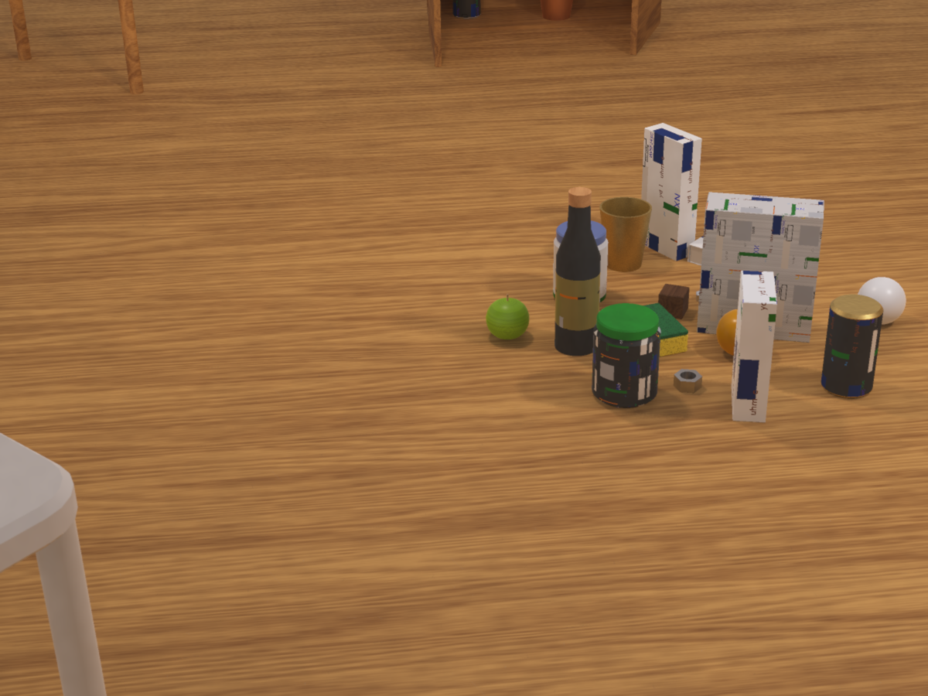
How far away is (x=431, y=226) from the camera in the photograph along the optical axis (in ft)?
7.781

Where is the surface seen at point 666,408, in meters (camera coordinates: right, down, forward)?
(0.260, 0.078, 1.860)

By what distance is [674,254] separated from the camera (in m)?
2.240

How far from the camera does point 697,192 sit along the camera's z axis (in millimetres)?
2209

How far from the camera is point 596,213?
2411 mm

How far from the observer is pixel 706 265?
6.515 ft

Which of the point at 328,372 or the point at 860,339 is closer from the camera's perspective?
the point at 860,339

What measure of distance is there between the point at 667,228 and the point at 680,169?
10.7 centimetres

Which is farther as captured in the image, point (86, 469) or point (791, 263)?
point (791, 263)

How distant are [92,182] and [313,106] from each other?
52.4 centimetres

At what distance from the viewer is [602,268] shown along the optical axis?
208.8 centimetres

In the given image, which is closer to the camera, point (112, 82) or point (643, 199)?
point (643, 199)

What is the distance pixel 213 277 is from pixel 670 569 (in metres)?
0.957

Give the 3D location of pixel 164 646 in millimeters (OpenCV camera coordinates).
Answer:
(-304, 303, 1471)

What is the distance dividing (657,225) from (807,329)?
0.350 meters

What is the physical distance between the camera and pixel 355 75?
10.055ft

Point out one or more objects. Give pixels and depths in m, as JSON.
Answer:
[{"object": "nut", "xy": [687, 380], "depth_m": 1.888}, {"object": "can", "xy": [851, 346], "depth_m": 1.834}]

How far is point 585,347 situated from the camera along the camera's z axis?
198.0 centimetres
